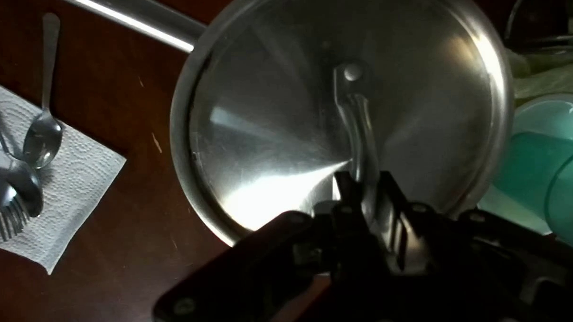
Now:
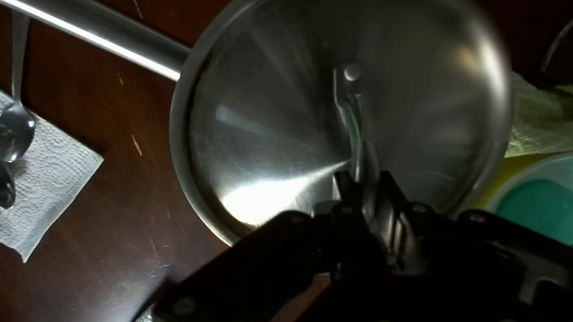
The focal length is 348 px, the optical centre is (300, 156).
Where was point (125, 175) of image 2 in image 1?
[146, 174]
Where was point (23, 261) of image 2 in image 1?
[48, 273]
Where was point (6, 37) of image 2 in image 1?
[37, 53]
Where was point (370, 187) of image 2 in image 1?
moved
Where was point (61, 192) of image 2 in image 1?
[86, 198]
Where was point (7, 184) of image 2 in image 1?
[36, 197]
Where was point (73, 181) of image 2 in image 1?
[97, 185]
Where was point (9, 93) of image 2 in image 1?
[38, 104]
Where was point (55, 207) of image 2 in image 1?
[80, 214]
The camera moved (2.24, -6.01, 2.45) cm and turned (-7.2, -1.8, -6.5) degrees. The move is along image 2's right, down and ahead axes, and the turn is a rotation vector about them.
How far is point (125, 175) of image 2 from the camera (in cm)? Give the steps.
In image 1: (146, 174)
Lens distortion: small
Without the rotation = (146, 174) rotated by (7.2, 1.8, 6.5) degrees = (160, 114)
Shift in y = 114 - 175 = -61 px
Pixels from centre = 114 - 156 = -42 px
Depth = (focal length * move down - pixels from centre * move ahead) / shift = (348 * (-6.01) - (-42) * 2.45) / (-61) = (-2091.48 - (-102.9)) / (-61) = -1988.58 / (-61) = 32.6 cm
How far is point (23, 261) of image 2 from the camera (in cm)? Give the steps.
In image 1: (48, 273)
Lens distortion: small
Without the rotation = (48, 273) rotated by (7.2, 1.8, 6.5) degrees = (62, 197)
Shift in y = 197 - 261 = -64 px
Pixels from centre = 197 - 156 = 41 px
Depth = (focal length * move down - pixels from centre * move ahead) / shift = (348 * (-6.01) - 41 * 2.45) / (-64) = (-2091.48 - 100.45) / (-64) = -2191.93 / (-64) = 34.2 cm
